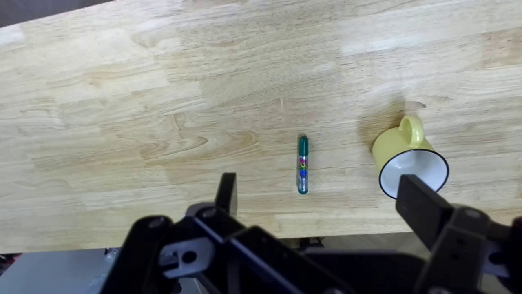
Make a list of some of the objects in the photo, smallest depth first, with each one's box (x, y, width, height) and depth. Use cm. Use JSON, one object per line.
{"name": "yellow enamel mug", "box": [372, 115, 77, 84], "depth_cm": 42.6}
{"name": "green marker pen", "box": [297, 136, 11, 58], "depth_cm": 55.5}

